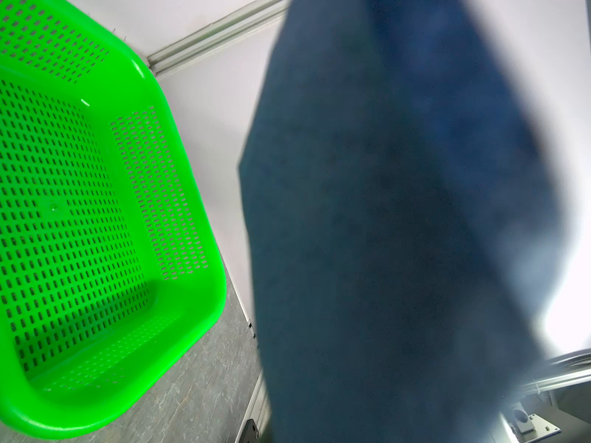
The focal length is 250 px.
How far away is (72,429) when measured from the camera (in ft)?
0.575

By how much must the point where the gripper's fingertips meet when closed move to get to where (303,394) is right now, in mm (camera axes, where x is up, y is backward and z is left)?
(5, 26, 3)

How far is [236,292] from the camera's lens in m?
0.631

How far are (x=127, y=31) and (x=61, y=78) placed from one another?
27.0 centimetres

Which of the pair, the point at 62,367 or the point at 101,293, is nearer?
the point at 62,367

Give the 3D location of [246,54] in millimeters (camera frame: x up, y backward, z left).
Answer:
(371, -595, 114)

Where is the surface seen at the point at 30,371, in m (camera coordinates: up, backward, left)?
(-0.126, -0.241, 0.236)

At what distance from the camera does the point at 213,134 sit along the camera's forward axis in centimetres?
63.0

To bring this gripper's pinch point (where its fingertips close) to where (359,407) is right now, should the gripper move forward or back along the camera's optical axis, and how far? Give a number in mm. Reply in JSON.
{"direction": "back", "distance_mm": 21}

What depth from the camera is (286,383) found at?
0.086 metres

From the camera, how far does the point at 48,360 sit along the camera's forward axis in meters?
0.254

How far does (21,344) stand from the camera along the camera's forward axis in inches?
9.45

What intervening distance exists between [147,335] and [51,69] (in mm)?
321

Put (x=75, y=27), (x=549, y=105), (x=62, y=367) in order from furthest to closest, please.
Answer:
(x=549, y=105) → (x=75, y=27) → (x=62, y=367)

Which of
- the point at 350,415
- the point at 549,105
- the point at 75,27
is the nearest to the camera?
the point at 350,415

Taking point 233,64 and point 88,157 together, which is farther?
point 233,64

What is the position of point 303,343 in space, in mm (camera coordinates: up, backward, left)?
(-40, -88, -3)

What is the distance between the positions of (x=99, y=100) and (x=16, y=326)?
288 millimetres

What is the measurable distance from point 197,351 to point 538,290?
47.5 centimetres

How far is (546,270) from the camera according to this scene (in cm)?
7.7

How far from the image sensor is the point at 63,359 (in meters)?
0.265

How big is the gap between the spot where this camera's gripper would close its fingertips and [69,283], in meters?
0.317

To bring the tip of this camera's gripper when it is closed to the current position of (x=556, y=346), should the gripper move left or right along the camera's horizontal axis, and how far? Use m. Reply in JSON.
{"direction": "right", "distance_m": 0.668}

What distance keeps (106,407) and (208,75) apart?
0.623 meters

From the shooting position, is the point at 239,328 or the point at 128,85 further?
the point at 239,328

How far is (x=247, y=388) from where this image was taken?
0.538 metres

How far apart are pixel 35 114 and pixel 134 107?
0.355ft
